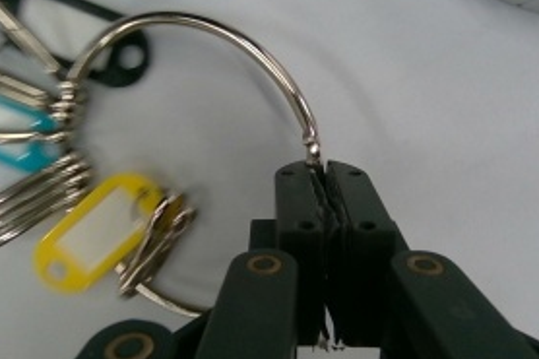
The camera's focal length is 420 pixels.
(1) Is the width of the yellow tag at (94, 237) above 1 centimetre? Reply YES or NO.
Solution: YES
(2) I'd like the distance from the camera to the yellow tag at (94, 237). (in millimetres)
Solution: 132 millimetres
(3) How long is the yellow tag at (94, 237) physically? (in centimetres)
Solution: 4.8 centimetres
